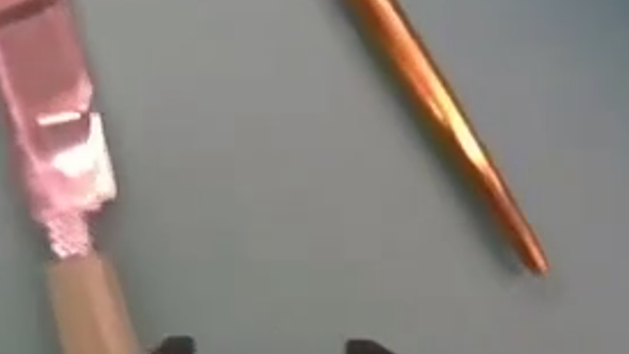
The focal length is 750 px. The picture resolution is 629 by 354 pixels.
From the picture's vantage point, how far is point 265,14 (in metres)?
0.153

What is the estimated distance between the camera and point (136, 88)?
0.468 feet

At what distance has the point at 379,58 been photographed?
0.158 meters

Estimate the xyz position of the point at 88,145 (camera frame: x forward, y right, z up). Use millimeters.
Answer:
(139, -44, 6)

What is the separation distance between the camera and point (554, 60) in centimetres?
17.0

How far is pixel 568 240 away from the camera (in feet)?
0.537

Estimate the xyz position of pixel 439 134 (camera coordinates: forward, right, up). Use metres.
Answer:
(0.158, 0.025, 0.008)

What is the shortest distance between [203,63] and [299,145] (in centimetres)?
2.5

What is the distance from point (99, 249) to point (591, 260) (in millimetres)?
102

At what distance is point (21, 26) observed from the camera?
0.139 metres

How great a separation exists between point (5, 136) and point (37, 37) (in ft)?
0.067

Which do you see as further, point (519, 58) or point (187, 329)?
point (519, 58)

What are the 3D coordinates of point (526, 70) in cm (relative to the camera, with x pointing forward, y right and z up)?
(16.8, 4.4, 2.2)

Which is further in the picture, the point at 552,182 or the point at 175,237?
the point at 552,182

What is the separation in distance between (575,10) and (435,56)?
3.4cm

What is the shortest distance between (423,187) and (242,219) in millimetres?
38

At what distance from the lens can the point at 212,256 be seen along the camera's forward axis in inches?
5.56

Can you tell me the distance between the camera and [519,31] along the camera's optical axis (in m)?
0.169

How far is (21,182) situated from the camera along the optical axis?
0.441ft

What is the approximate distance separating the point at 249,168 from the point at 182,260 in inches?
0.89

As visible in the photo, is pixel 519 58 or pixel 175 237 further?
pixel 519 58
